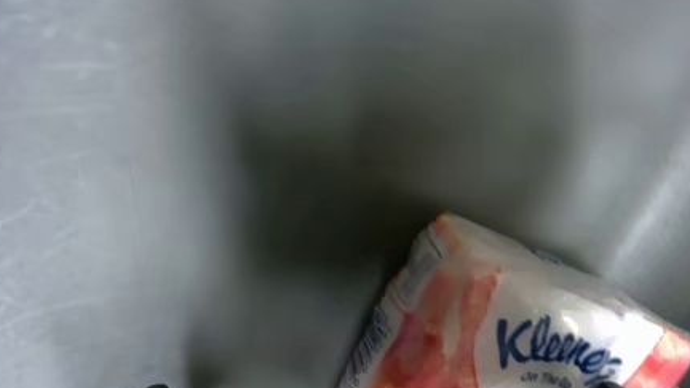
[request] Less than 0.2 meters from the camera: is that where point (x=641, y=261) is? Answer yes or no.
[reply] yes
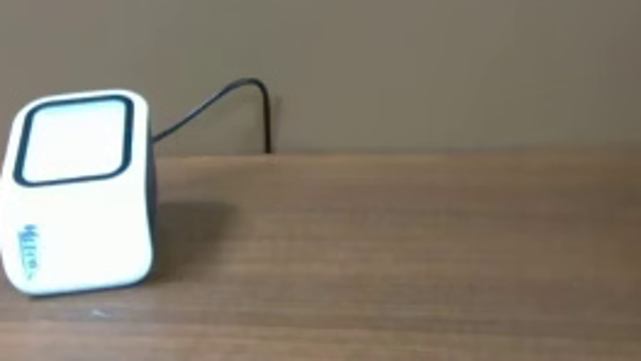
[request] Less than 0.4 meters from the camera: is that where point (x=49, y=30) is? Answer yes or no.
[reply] no
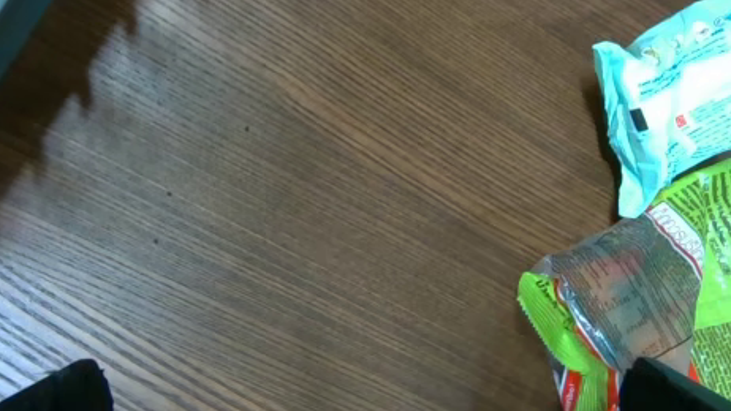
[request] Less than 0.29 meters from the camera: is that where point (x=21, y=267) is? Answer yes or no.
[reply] yes
